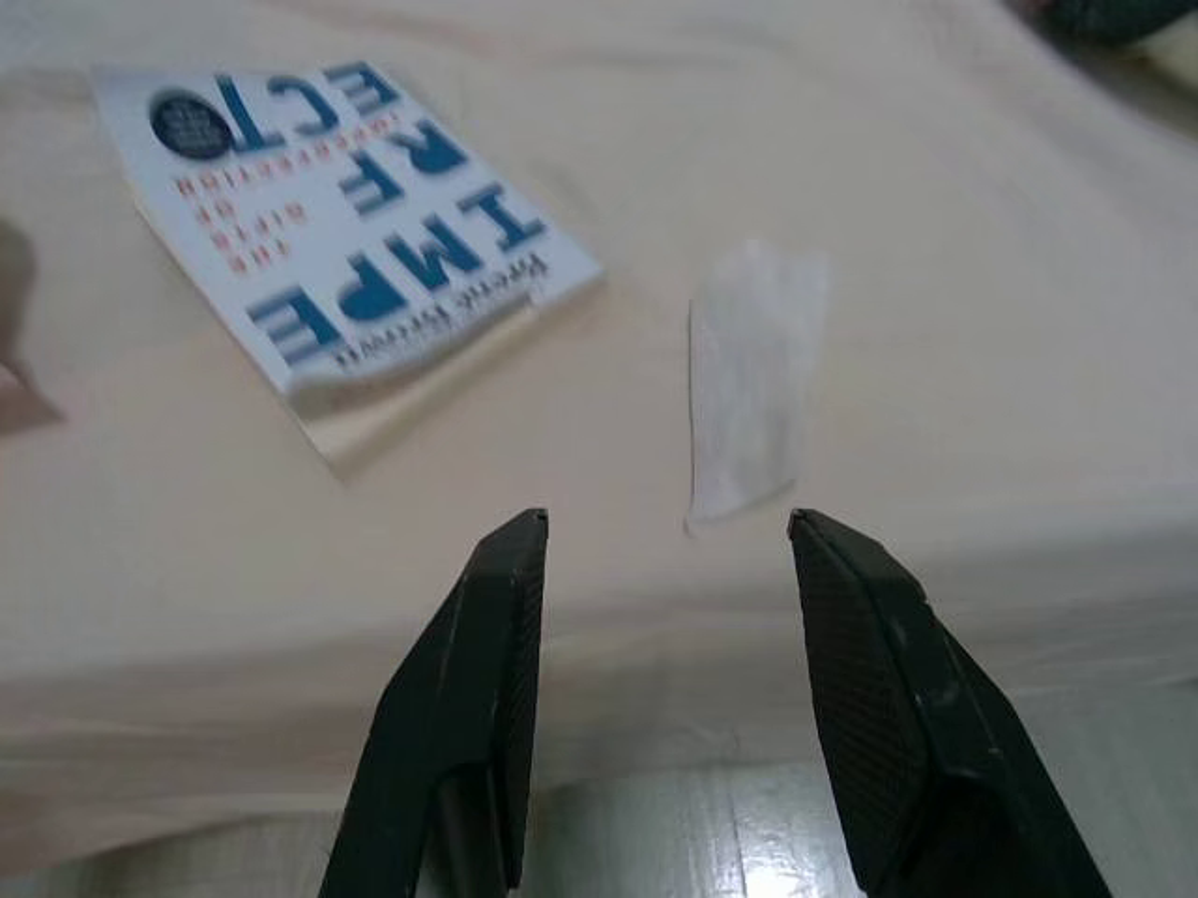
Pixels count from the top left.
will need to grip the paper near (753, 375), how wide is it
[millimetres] 46 millimetres.
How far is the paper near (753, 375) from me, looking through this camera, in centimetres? 30.4 centimetres.
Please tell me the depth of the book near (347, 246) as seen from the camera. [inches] 12.9 inches.
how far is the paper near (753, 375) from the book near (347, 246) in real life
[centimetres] 18.3 centimetres.
